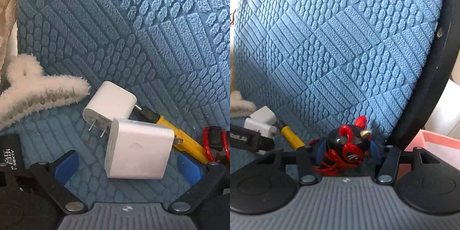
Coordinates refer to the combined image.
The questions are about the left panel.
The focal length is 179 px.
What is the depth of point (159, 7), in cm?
14.1
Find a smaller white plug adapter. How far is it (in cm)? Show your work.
Position in the image: (109, 103)
Endpoints: (96, 127), (123, 89)
Apparent size = sqrt((123 - 96)^2 + (127 - 89)^2) = 47 px
Actual size: about 4.8 cm
Depth = focal length * actual size / apparent size = 179 * 4.8 / 47 = 18.3 cm
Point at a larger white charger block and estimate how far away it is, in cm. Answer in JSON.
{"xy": [137, 150], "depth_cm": 12.7}
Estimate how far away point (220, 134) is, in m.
0.20
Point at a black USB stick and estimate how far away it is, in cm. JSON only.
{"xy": [10, 151], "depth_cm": 13.2}
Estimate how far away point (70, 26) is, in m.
0.16
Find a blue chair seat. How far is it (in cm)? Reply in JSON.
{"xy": [71, 143], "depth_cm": 15.5}
